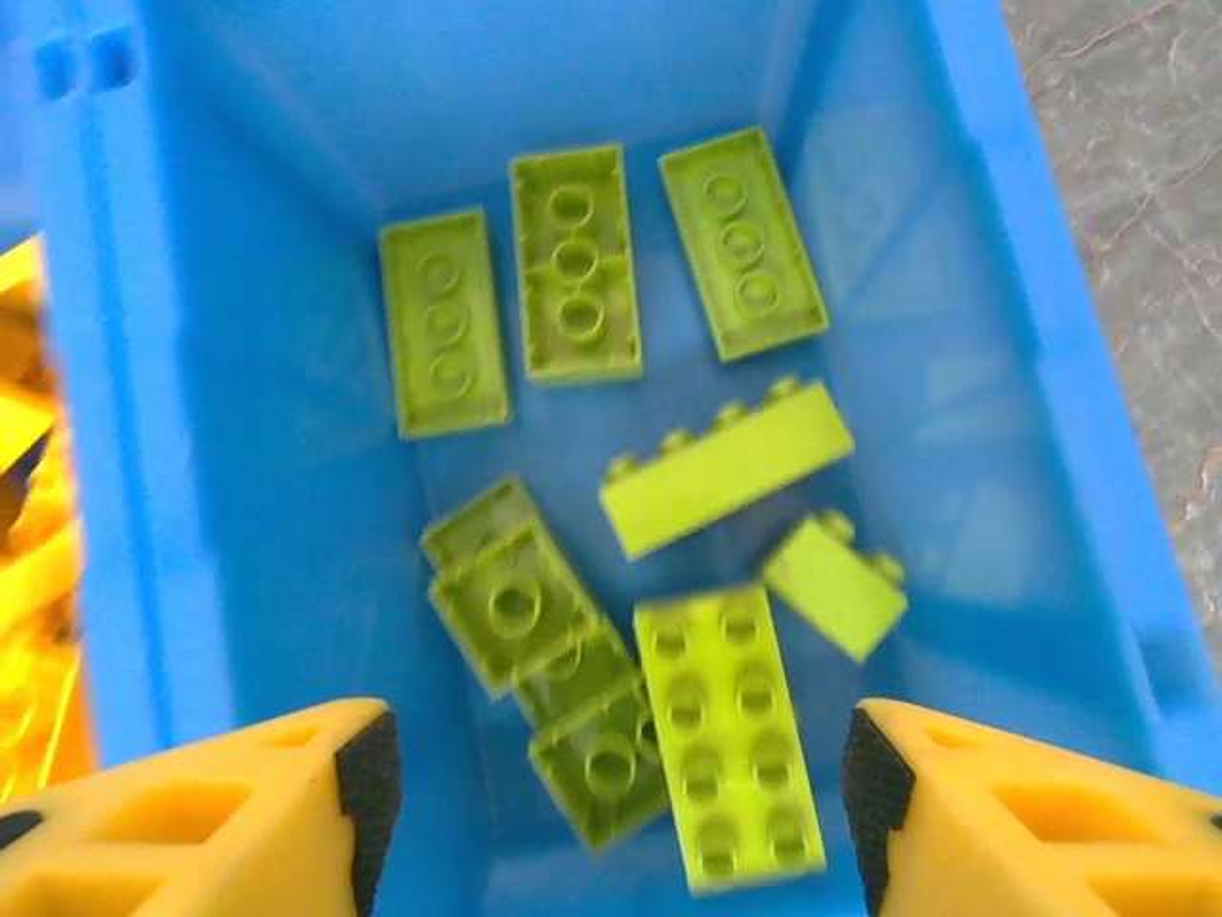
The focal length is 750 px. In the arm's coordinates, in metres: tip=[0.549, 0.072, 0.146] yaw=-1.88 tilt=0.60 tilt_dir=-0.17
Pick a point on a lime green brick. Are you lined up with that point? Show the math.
Lime green brick: at (711, 658)
Spot straight below the gripper: (655, 654)
Error right in the picture ≈ 0.013 m
Error up in the picture ≈ -0.001 m
Picture right, in the arm's axes = (cos(yaw), sin(yaw)) = (cos(-1.88), sin(-1.88)) = (-0.304, -0.953)
Picture up, in the arm's axes = (-sin(yaw), cos(yaw)) = (0.953, -0.304)
Move = error right × picture right + error up × picture up = 0.013 × (-0.304, -0.953) + (-0.001) × (0.953, -0.304) = (-0.005, -0.012) m
Target = tip + move = (0.549, 0.072) + (-0.005, -0.012) = (0.544, 0.060) m
Distance to move = √((-0.005)² + (-0.012)²) = 0.013 m
Lined up (within 0.02 m)? 0.013 < 0.02, so yes
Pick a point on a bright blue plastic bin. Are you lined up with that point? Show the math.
Bright blue plastic bin: at (226, 148)
Spot straight below the gripper: (655, 654)
Error right in the picture ≈ -0.085 m
Error up in the picture ≈ 0.106 m
Picture right, in the arm's axes = (cos(yaw), sin(yaw)) = (cos(-1.88), sin(-1.88)) = (-0.304, -0.953)
Picture up, in the arm's axes = (-sin(yaw), cos(yaw)) = (0.953, -0.304)
Move = error right × picture right + error up × picture up = -0.085 × (-0.304, -0.953) + 0.106 × (0.953, -0.304) = (0.127, 0.049) m
Target = tip + move = (0.549, 0.072) + (0.127, 0.049) = (0.676, 0.121) m
Distance to move = √(0.127² + 0.049²) = 0.136 m
Lined up (within 0.02 m)? 0.136 ≥ 0.02, so no
